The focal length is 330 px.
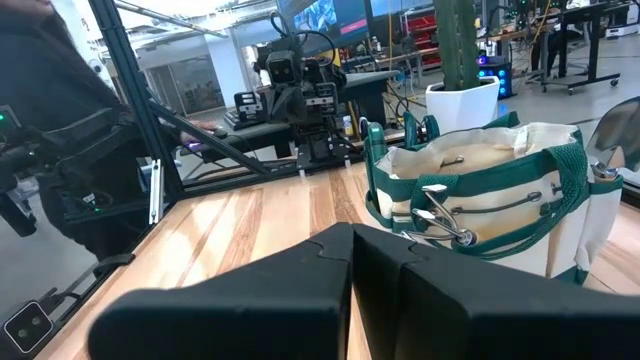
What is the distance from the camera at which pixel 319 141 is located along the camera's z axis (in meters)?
0.748

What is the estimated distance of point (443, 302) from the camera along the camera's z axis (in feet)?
0.158

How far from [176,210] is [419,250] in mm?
725

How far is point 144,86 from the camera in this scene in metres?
0.691

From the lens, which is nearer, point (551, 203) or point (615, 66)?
point (551, 203)

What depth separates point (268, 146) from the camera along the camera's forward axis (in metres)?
1.065

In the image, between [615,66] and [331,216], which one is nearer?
[331,216]

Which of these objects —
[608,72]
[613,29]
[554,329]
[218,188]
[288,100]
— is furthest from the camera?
[613,29]

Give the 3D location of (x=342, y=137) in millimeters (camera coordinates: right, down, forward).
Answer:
(54, -106, 775)

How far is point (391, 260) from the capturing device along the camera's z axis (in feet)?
0.220

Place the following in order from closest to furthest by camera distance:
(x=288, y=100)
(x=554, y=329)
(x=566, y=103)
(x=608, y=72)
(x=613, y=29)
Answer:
(x=554, y=329) → (x=288, y=100) → (x=566, y=103) → (x=608, y=72) → (x=613, y=29)

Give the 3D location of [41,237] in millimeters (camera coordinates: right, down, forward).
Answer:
(-2690, 538, 3108)

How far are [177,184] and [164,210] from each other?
72mm

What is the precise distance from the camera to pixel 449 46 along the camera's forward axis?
60.1cm

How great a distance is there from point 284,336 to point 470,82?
66.9 cm

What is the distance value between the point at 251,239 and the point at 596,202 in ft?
1.405

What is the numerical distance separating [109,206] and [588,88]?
16.440 feet

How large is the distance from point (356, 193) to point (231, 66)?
4613mm

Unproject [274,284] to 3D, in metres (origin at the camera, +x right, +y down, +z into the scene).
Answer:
(-0.007, 0.016, 0.050)

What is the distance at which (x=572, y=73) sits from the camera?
4322 millimetres

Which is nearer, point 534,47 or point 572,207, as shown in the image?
point 572,207

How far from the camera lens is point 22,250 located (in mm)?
2908

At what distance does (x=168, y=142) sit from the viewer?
0.751 metres
